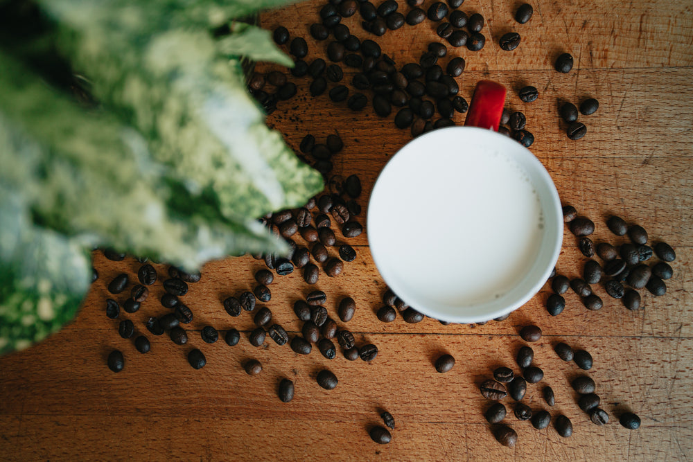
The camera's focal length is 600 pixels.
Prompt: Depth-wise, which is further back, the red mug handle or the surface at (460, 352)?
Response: the surface at (460, 352)

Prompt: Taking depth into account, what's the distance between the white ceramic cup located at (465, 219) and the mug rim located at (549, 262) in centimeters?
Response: 4.3 cm

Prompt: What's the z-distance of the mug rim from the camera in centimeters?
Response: 27.4 cm

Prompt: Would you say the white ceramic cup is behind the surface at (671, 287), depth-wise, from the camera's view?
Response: no

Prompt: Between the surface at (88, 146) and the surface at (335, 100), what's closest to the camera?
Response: the surface at (88, 146)

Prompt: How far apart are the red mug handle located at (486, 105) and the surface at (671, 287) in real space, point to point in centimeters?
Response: 16.9 cm

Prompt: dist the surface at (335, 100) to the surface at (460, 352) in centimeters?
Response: 16.2 cm

